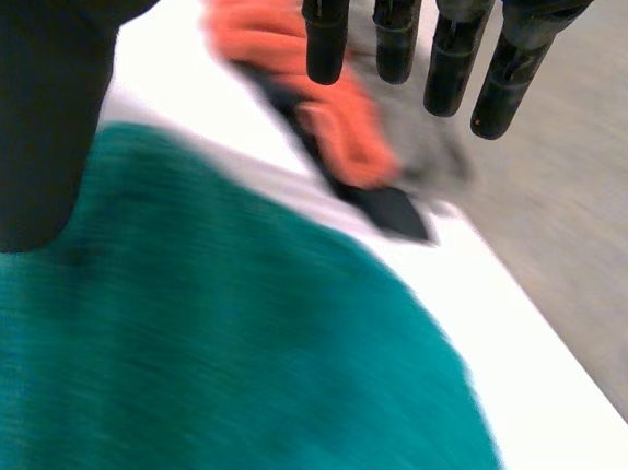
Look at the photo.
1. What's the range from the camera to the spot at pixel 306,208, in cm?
36.9 cm
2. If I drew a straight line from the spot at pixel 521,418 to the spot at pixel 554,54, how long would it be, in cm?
60.6 cm
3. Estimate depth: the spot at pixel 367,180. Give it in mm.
412 mm
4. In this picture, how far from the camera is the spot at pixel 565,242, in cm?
63.2 cm
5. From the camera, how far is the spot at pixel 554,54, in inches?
27.4 in
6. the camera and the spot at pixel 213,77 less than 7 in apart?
no
